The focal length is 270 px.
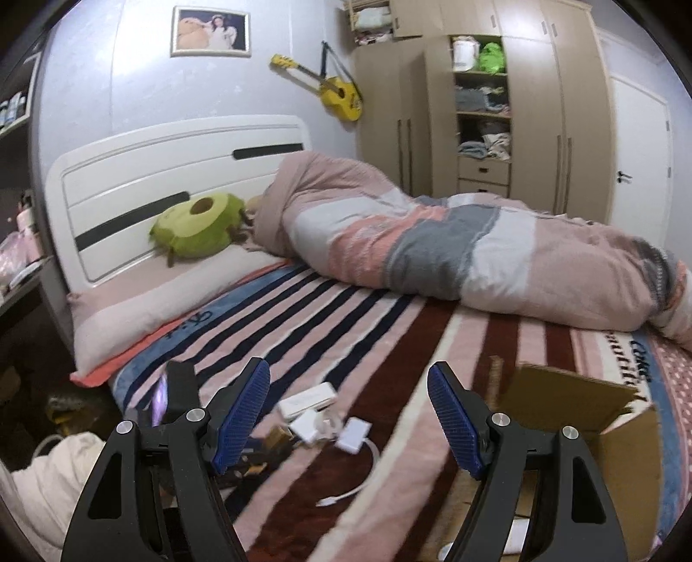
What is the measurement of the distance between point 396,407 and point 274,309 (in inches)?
15.09

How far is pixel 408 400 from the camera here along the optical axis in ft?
1.187

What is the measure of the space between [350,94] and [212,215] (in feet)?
5.668

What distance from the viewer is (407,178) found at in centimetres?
201.8

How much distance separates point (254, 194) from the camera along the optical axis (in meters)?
1.240

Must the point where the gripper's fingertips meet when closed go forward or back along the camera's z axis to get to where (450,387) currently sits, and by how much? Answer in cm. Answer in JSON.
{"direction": "back", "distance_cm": 3.8}

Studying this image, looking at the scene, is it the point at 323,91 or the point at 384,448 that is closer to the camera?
the point at 384,448

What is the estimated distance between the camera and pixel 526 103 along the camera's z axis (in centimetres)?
116.8

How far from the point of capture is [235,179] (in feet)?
3.673

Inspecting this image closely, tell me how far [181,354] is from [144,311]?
6.31 inches

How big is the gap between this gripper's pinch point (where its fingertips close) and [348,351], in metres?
0.354

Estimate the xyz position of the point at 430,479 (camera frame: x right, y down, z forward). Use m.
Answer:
(0.100, 0.217, 0.247)

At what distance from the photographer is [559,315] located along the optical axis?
44.1 centimetres

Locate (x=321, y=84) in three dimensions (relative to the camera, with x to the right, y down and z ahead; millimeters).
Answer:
(-172, -1538, 1490)

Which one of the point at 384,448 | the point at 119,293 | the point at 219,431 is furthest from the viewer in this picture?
the point at 119,293

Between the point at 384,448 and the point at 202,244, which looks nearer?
the point at 384,448

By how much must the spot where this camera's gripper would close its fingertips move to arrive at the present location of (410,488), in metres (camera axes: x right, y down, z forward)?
(0.074, 0.187, 0.112)

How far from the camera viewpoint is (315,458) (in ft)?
0.970

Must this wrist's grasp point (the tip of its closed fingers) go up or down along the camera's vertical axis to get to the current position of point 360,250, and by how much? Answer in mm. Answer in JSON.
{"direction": "up", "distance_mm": 143}

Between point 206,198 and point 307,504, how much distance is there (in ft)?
2.871

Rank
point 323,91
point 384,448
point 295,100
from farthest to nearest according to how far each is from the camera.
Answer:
1. point 323,91
2. point 295,100
3. point 384,448

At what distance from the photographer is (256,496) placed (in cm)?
24.6

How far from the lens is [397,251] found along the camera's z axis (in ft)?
1.965

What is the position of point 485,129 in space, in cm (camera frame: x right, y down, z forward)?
(109.0, -128.4, 156.1)

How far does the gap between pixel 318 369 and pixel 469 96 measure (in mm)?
2119

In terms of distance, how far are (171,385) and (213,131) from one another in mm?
1221

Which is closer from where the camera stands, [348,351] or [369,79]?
[348,351]
